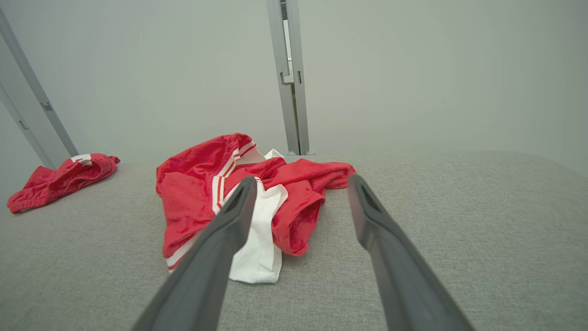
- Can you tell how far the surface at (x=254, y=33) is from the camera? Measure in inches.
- Approximately 25.0 inches.
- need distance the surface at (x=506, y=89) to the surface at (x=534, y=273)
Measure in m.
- Estimated: 0.613 metres.
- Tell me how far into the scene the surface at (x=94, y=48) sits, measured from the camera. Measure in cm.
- 73.4 centimetres from the camera.
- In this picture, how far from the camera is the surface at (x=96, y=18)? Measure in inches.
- The surface at (x=96, y=18) sits about 27.0 inches away.
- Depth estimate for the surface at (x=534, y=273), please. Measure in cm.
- 19.6 centimetres, roughly.
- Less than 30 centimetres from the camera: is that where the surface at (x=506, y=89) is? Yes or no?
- no
